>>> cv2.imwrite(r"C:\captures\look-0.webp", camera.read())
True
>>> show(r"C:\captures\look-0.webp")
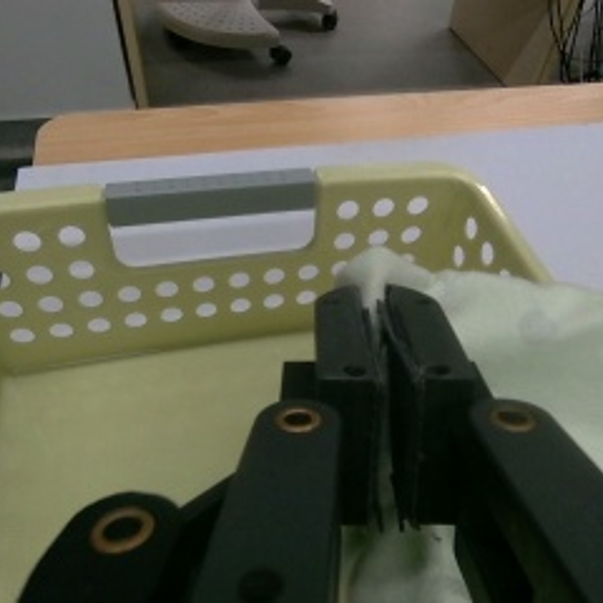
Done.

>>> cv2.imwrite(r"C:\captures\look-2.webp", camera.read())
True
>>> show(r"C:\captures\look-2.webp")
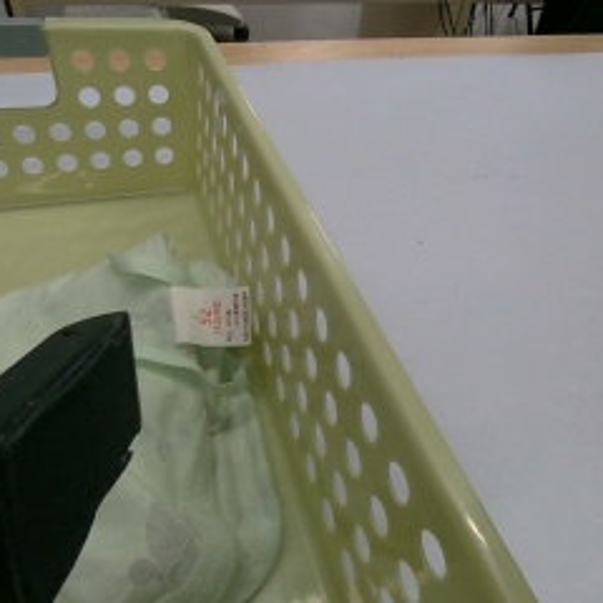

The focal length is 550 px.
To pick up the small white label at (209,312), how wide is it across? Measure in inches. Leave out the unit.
1.0
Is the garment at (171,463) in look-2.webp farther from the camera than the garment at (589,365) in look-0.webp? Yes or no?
Yes
